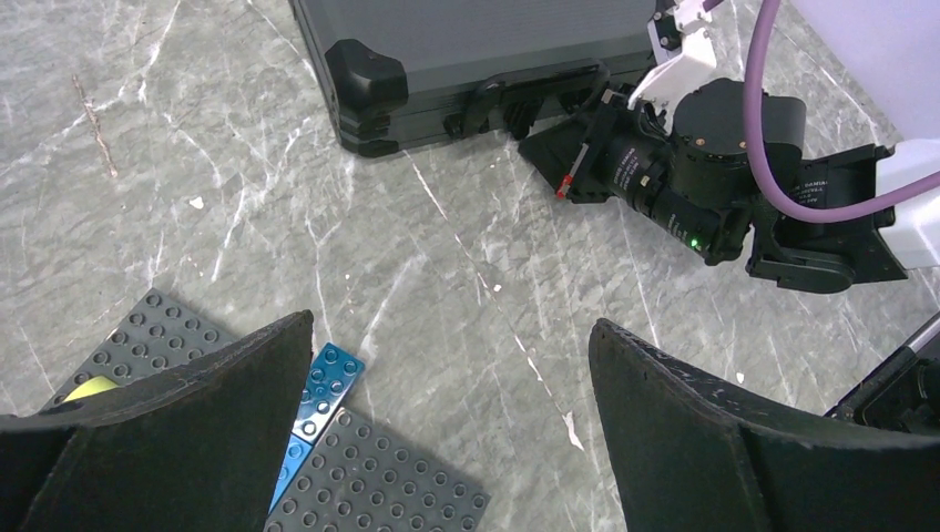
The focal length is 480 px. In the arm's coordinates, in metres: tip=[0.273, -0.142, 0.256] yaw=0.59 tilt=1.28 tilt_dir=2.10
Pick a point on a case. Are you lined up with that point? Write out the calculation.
Case: at (451, 69)
Going straight down, the gripper lands at: (394, 407)
Error right in the image ≈ 0.018 m
Error up in the image ≈ 0.238 m
Image right, in the arm's axes = (cos(yaw), sin(yaw)) = (cos(0.59), sin(0.59)) = (0.831, 0.556)
Image up, in the arm's axes = (-sin(yaw), cos(yaw)) = (-0.556, 0.831)
Move = error right · image right + error up · image up = 0.018 · (0.831, 0.556) + 0.238 · (-0.556, 0.831) = (-0.117, 0.208) m
Goal = tip + move = (0.273, -0.142) + (-0.117, 0.208) = (0.156, 0.066) m
Length of the move = √((-0.117)² + 0.208²) = 0.239 m
Lined up (within 0.02 m)? 0.239 ≥ 0.02, so no
